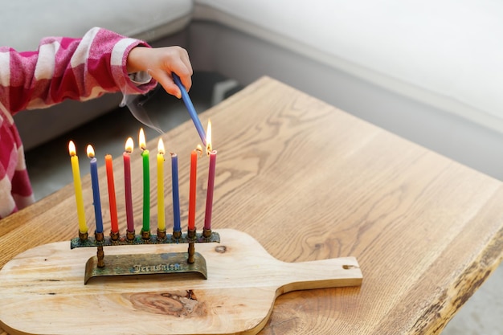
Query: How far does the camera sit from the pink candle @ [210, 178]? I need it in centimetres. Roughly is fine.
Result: 95
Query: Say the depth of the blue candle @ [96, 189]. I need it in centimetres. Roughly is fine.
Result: 93
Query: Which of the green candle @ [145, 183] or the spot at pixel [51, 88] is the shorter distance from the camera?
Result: green candle @ [145, 183]
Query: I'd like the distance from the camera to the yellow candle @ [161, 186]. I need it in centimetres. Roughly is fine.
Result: 95
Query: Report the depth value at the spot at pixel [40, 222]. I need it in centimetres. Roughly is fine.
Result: 108
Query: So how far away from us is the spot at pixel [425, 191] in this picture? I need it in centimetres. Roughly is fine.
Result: 121
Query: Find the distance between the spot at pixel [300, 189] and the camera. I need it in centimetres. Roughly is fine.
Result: 119
